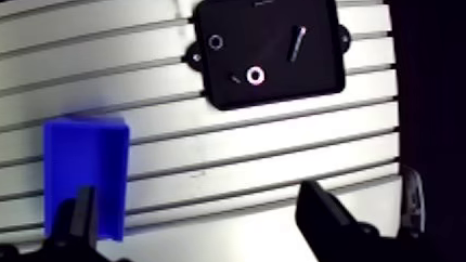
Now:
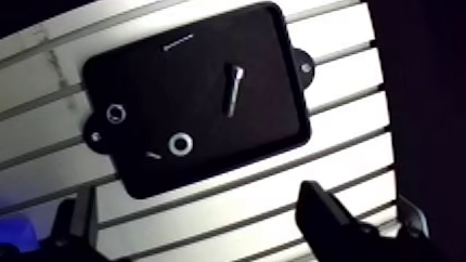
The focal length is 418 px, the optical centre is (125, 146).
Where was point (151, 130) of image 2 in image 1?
[236, 60]
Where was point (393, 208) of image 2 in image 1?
[396, 165]
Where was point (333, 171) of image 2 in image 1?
[355, 123]
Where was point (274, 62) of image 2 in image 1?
[324, 30]
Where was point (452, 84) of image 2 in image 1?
[438, 128]
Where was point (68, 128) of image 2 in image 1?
[175, 49]
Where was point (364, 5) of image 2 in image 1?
[386, 6]
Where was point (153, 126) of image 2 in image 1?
[238, 57]
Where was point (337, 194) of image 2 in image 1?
[357, 141]
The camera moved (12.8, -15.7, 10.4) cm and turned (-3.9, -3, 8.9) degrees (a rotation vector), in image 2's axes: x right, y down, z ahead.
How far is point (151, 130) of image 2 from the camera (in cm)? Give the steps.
In image 1: (236, 60)
Lens distortion: too large to triangulate
Depth ~ 41.0 cm
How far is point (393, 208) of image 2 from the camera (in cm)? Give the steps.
In image 1: (396, 165)
Lens distortion: too large to triangulate
Depth ~ 43.7 cm
